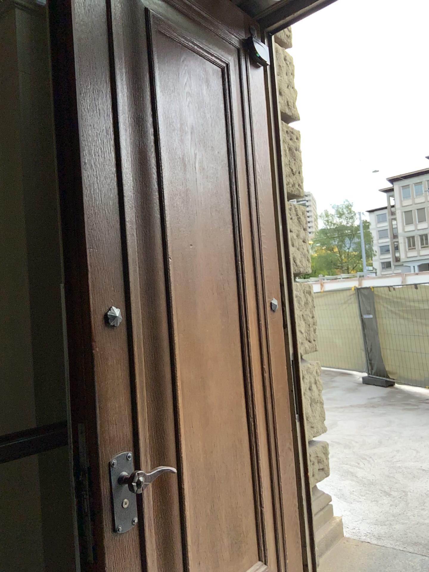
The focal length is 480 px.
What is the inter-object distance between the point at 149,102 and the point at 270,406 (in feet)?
4.32

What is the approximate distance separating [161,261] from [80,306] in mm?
333

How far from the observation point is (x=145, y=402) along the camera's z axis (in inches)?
58.5

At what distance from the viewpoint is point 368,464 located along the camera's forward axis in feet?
14.4

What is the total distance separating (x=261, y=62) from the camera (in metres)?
2.31

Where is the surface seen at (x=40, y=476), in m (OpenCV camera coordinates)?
(-0.81, 0.88, 2.20)

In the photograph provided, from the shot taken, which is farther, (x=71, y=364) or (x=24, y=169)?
(x=24, y=169)

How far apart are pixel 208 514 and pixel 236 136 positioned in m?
1.50

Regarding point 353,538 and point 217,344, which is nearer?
point 217,344

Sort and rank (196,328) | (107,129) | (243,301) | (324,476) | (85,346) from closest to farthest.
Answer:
(85,346)
(107,129)
(196,328)
(243,301)
(324,476)

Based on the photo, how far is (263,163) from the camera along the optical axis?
2.24 meters

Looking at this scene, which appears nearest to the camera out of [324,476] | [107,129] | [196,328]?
[107,129]

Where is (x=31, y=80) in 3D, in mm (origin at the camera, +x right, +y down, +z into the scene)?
(-883, -978, 2293)

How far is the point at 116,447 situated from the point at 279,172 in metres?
1.59

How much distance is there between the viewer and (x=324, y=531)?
2.96 metres

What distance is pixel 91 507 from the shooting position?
52.1 inches

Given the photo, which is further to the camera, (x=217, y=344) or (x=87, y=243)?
(x=217, y=344)

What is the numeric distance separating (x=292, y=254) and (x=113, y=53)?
181 cm

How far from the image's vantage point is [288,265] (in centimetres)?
262

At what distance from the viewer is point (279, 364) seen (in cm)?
216

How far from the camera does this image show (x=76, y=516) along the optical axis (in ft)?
4.41

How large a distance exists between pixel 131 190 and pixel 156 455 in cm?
84

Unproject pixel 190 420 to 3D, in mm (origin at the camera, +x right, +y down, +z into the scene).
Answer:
(-88, 469, 1652)
